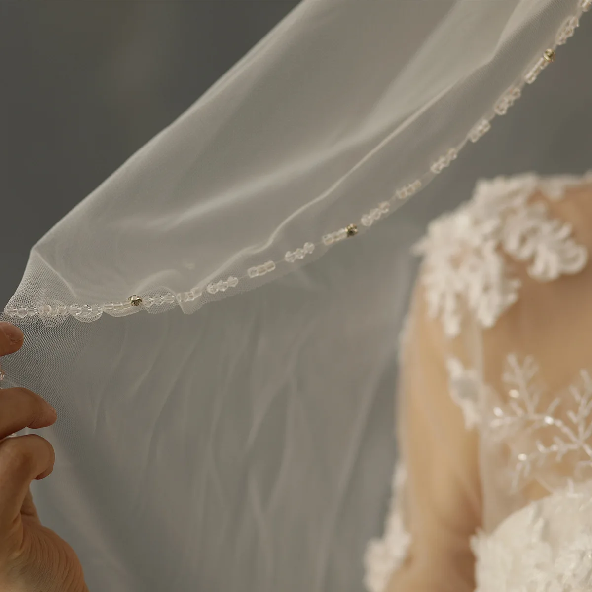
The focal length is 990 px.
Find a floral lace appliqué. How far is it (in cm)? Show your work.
Position in the image: (464, 391)
Opposite edges: (454, 357), (475, 426)
Size in pixels = sqrt((475 - 454)^2 + (426 - 357)^2) = 72 px
Physical size ≈ 6.0 cm
Distance from the camera = focal length * physical size / size in pixels = 990 * 6.0 / 72 = 82.5 cm
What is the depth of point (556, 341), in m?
0.805
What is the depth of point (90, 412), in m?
0.646
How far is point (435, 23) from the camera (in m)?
0.657
